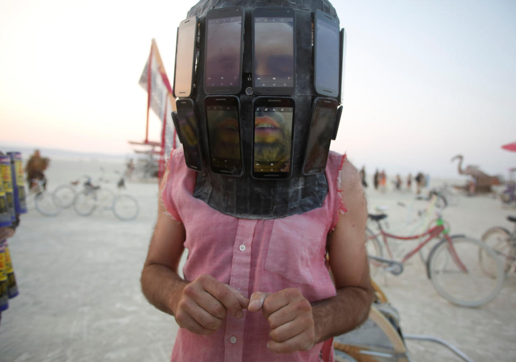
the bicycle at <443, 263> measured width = 0.61 meters.
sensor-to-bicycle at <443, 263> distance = 3.56 meters.
